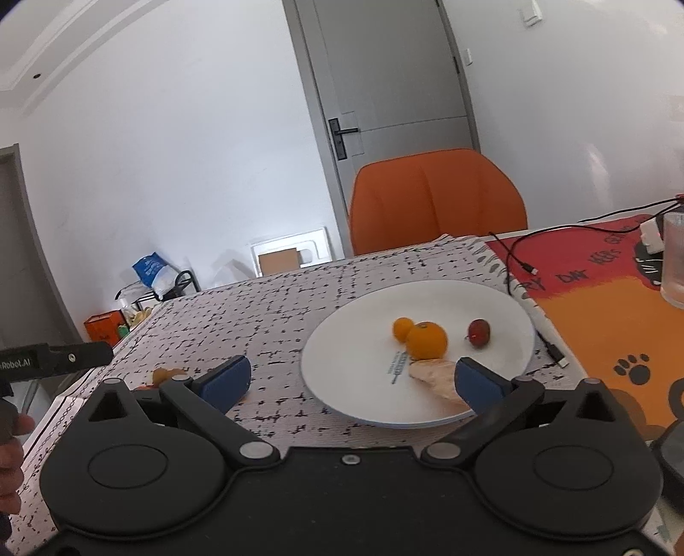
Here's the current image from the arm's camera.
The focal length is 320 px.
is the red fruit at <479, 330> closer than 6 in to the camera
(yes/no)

No

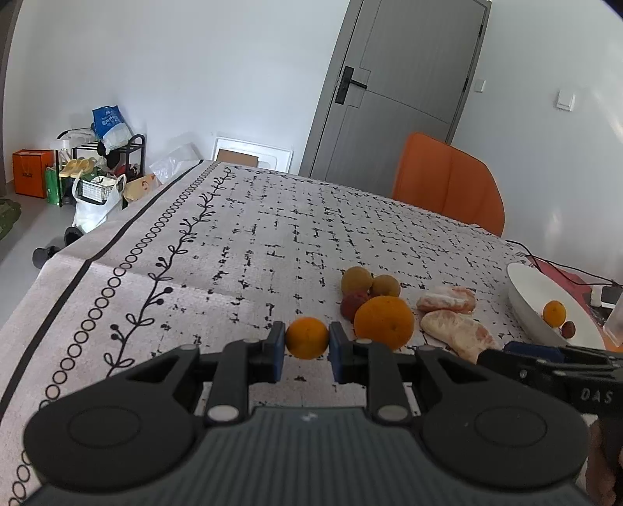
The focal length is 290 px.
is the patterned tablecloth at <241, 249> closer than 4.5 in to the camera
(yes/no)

No

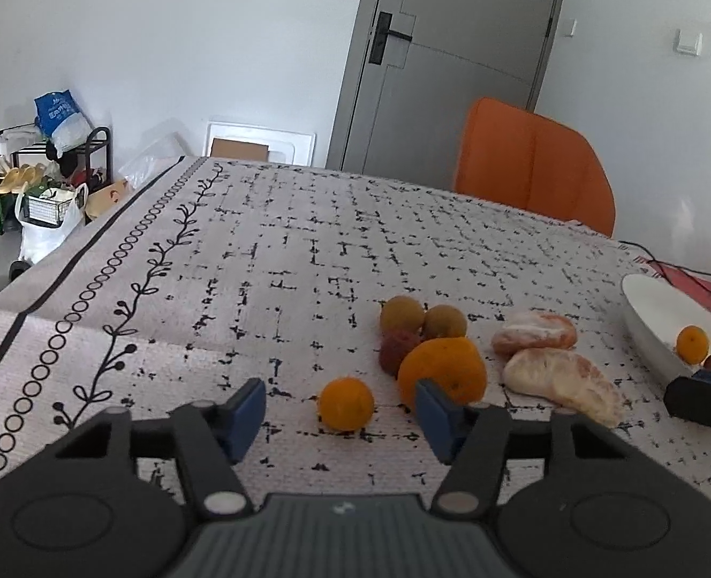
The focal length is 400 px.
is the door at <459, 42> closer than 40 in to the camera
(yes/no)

No

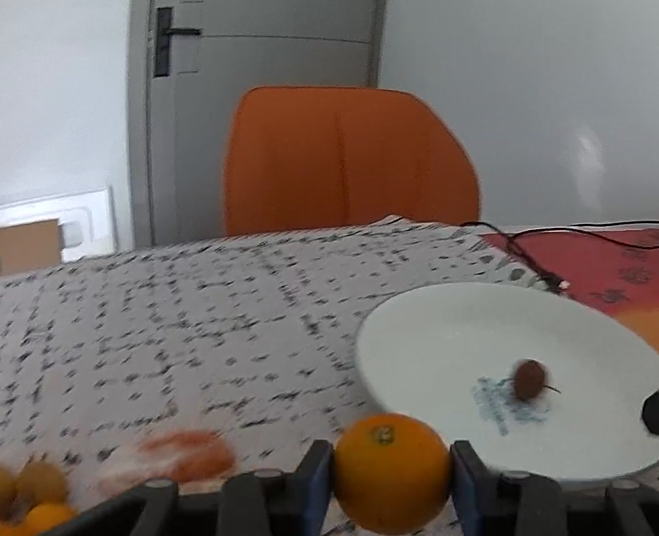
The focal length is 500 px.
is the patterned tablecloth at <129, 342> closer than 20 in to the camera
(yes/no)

Yes

